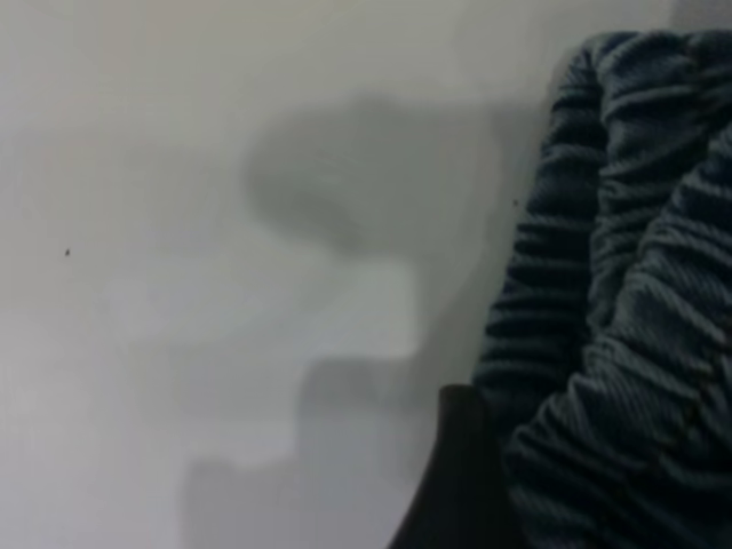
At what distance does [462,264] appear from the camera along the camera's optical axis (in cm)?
14.5

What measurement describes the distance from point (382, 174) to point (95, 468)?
0.085m

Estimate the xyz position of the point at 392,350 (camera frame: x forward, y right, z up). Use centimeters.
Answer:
(14.3, 0.4, -1.4)

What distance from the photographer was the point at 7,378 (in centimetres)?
14.2

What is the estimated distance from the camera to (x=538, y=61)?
145 mm

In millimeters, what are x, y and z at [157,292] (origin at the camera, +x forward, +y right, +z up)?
(145, -45, -2)

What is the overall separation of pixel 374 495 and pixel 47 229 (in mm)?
85

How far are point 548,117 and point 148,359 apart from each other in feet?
0.318

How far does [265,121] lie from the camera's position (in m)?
0.143

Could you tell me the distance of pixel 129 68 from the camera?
0.144 m

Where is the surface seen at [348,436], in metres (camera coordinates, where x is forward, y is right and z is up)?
(0.145, -0.005, -0.032)

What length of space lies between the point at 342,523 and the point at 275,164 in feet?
0.245

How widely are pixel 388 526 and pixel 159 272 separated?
7.0cm

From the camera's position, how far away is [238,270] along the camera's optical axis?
0.143m

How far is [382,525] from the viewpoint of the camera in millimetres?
144

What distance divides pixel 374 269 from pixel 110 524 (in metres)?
0.076

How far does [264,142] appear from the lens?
14.3 cm

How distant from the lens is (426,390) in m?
0.144
